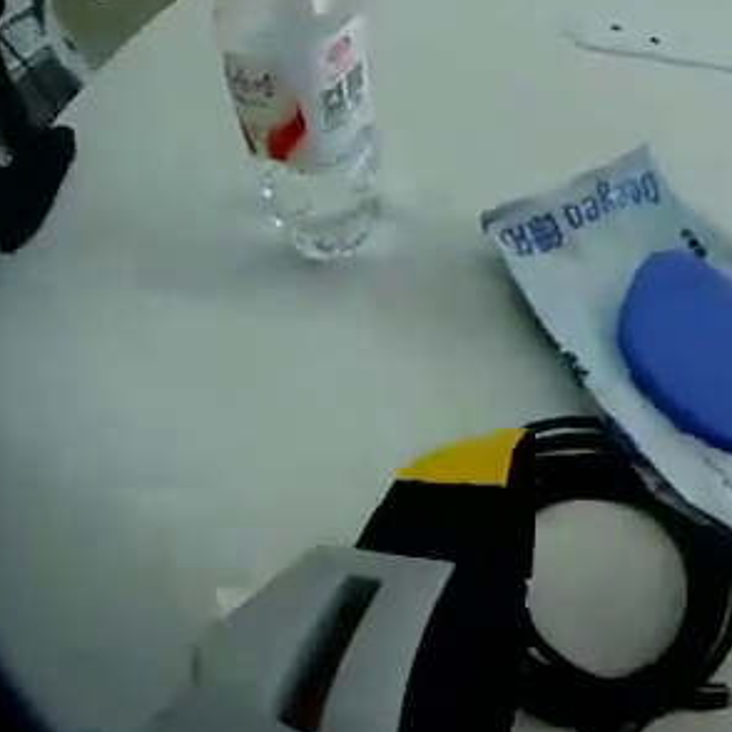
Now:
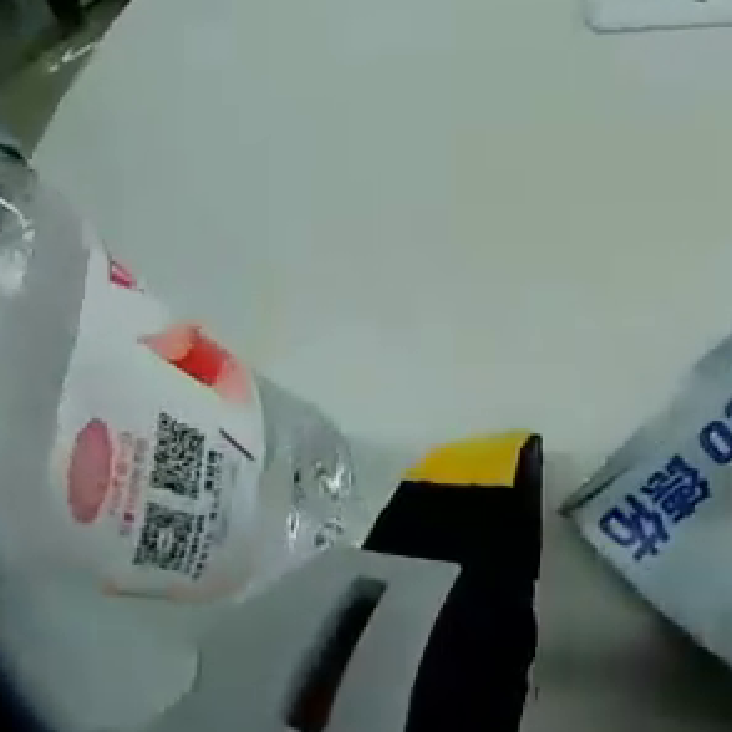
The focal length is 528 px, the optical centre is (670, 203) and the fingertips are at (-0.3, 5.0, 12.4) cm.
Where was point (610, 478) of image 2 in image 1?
[513, 211]
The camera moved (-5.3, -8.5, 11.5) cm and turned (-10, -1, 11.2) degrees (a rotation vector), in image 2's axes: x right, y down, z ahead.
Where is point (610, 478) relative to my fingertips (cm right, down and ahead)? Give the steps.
In image 1: (513, 211)
Lens distortion: too large to triangulate
Depth by eye ~ 10.8 cm
Right of the camera ~ -1.4 cm
Down from the camera ~ 6.3 cm
From the fingertips = (right, down, depth) - fingertips = (-1.4, 6.3, 10.8) - (-0.3, 5.0, 12.4) = (-1.1, 1.3, -1.6) cm
Would the fingertips close on that exact spot? maybe
